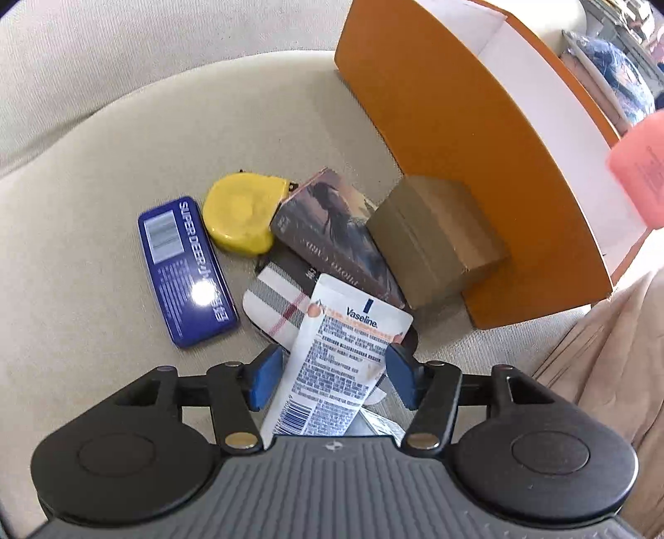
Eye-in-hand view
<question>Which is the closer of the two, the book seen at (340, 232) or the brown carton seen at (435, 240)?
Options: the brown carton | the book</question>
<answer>the brown carton</answer>
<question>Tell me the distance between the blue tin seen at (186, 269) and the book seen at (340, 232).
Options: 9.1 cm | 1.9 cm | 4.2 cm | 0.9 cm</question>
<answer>9.1 cm</answer>
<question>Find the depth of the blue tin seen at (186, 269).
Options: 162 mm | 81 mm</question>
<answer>162 mm</answer>
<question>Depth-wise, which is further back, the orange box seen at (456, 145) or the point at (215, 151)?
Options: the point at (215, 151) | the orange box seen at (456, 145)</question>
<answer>the point at (215, 151)</answer>
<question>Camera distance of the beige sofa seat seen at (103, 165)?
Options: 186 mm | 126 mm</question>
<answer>186 mm</answer>
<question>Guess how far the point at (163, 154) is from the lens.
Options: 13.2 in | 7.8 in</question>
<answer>7.8 in</answer>
